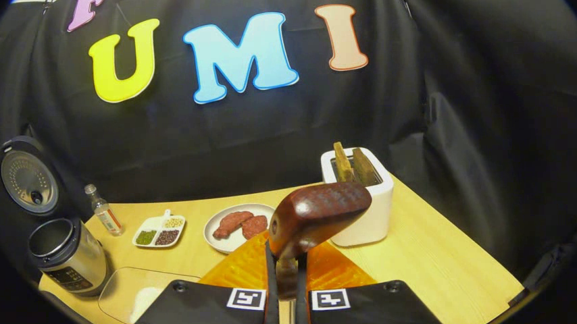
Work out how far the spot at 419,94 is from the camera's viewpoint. It's 73.5 cm away.
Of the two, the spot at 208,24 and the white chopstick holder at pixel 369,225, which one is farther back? It would be the spot at 208,24.
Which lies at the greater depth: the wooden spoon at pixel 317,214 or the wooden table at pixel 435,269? The wooden table is deeper.
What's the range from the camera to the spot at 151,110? It's roughly 65.5 cm from the lens.
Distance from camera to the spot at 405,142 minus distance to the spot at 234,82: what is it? Something like 13.6 cm.
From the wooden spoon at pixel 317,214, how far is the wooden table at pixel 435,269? Somewhere around 38.8 cm.
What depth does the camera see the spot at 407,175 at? That's 82.2 cm.
